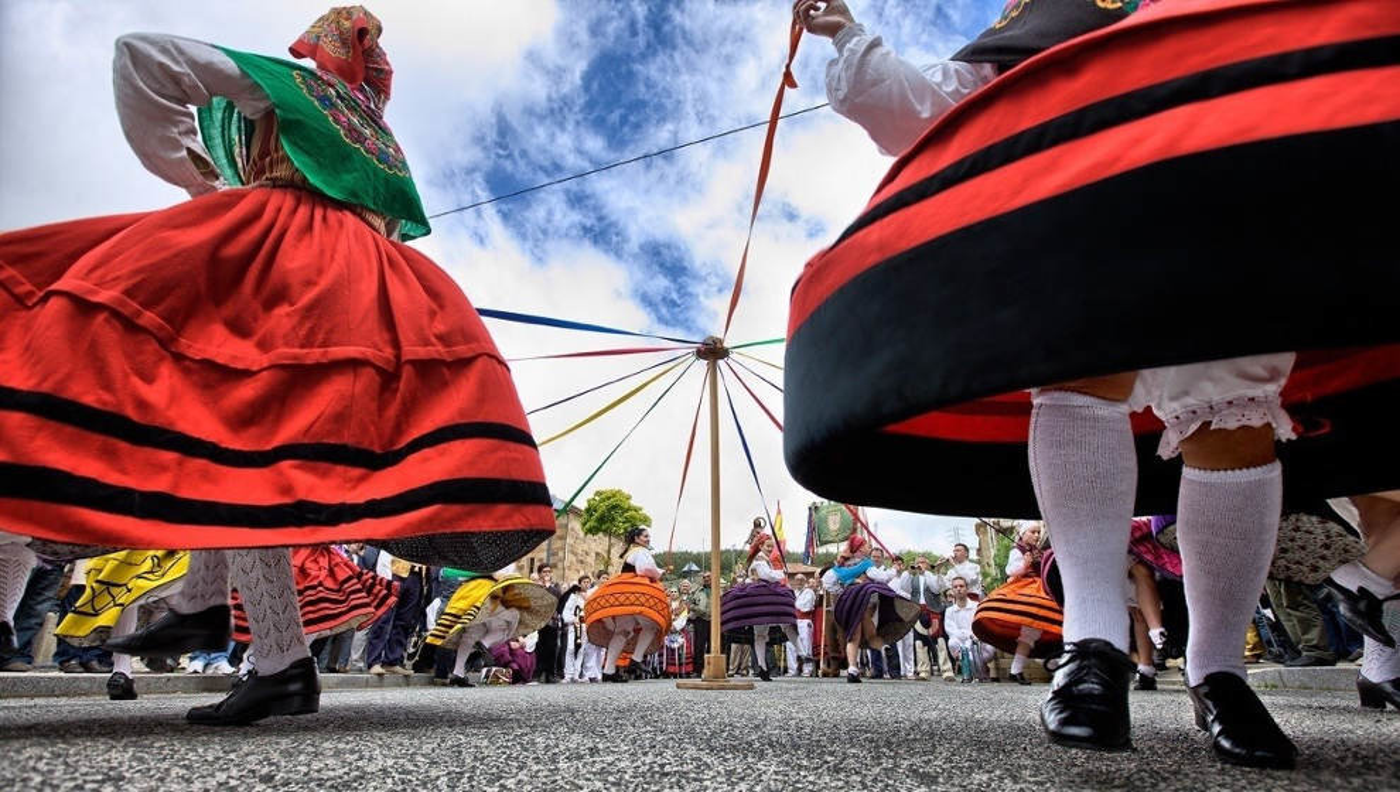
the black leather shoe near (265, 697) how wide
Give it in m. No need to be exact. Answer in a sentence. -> To grasp the black leather shoe near (265, 697), the gripper must open about 0.1 m.
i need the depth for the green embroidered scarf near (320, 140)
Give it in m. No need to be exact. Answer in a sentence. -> Relative to the camera, the green embroidered scarf near (320, 140) sits at a depth of 2.2 m.
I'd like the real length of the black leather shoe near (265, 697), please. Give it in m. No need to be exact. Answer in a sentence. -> The physical length of the black leather shoe near (265, 697) comes to roughly 0.3 m.
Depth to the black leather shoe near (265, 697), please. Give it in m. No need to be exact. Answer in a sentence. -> The estimated depth of the black leather shoe near (265, 697) from the camera is 2.0 m.
